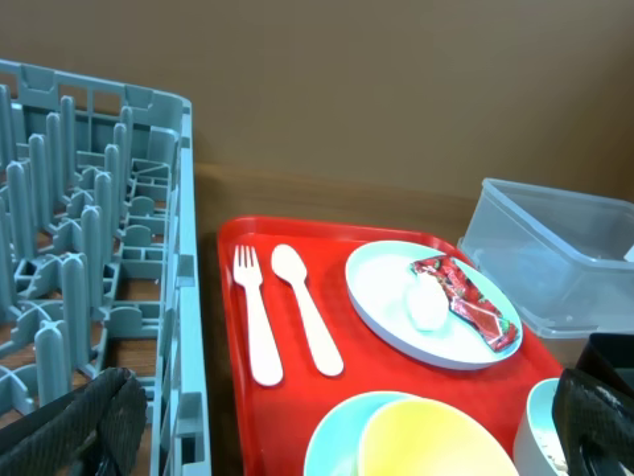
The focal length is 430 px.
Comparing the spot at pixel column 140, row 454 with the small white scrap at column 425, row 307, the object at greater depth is the small white scrap at column 425, row 307.
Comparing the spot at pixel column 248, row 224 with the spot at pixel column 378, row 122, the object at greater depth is the spot at pixel column 378, row 122.
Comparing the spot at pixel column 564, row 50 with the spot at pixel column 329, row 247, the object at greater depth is the spot at pixel column 564, row 50.
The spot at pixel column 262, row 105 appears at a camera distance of 22.8 in.
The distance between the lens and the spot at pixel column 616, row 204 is 23.5 in.
